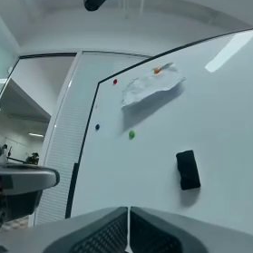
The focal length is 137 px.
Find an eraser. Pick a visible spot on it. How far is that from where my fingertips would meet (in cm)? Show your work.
Where the fingertips would meet: pixel (120, 204), depth ≈ 10.7 cm
Eraser: pixel (188, 169), depth ≈ 36.2 cm
Ahead = object depth - fingertip depth = 36.2 - 10.7 = 25.5 cm
Right of the fingertips ≈ 17.2 cm
Down from the fingertips ≈ 2.8 cm
Straight-line distance = sqrt(ahead^2 + right^2 + down^2) = sqrt(25.5^2 + 17.2^2 + 2.8^2) = 30.9 cm
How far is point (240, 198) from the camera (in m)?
0.282
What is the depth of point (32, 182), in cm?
16.3
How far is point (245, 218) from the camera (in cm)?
25.8
